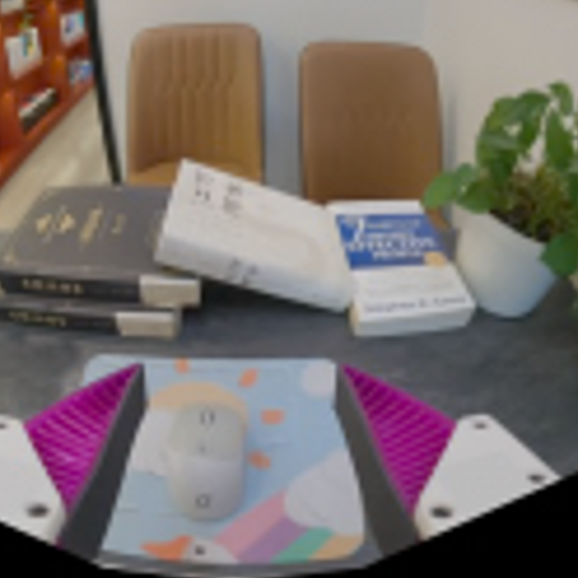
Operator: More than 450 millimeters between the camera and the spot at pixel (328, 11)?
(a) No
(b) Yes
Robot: b
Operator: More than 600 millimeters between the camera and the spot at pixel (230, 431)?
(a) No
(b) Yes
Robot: a
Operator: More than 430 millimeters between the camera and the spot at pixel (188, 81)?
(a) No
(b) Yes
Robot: b
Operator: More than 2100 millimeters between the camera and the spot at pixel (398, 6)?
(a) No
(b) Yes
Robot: a
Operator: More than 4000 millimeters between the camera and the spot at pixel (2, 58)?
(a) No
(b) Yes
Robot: a
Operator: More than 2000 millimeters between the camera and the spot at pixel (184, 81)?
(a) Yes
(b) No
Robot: b
